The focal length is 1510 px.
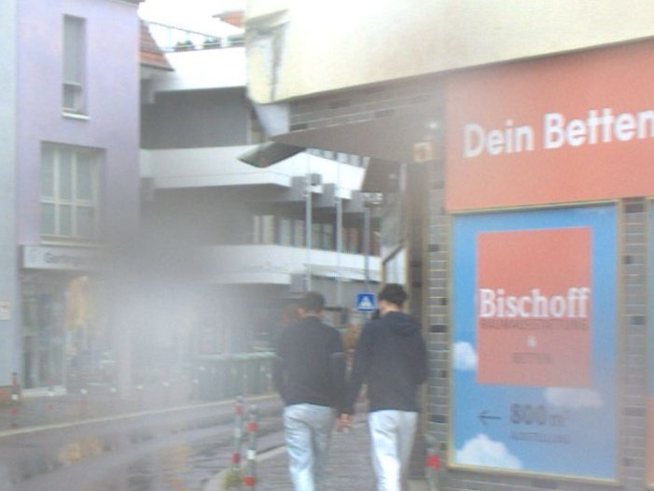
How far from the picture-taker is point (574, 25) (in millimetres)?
10398

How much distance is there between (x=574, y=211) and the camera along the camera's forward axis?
10.5 metres

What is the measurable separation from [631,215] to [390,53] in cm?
250

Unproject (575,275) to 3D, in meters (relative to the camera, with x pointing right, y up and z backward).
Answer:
(1.73, -0.20, -10.49)

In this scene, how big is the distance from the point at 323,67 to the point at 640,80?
307 cm

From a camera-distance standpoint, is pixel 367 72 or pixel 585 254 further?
pixel 367 72

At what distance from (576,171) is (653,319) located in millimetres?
1141

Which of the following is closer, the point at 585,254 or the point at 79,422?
the point at 585,254

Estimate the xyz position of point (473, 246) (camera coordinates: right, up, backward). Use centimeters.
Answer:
(109, -1, -1119)

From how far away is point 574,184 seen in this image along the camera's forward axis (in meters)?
10.5

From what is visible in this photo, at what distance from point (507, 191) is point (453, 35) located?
120 cm

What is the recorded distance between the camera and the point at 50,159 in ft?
115

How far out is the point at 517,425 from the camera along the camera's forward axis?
429 inches

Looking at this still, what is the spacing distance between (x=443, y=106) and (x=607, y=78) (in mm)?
1437

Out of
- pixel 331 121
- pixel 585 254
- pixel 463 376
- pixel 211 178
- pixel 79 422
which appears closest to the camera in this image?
pixel 585 254

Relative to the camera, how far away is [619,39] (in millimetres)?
10268

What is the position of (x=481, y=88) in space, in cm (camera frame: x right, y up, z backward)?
(114, 109, -1112)

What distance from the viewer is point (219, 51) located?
56988 mm

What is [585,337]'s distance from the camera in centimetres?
1040

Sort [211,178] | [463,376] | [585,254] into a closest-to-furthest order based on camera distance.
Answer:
[585,254] < [463,376] < [211,178]

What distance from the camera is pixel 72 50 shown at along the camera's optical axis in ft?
117

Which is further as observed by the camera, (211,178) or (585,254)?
(211,178)

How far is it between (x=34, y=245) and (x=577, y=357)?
25.1 m
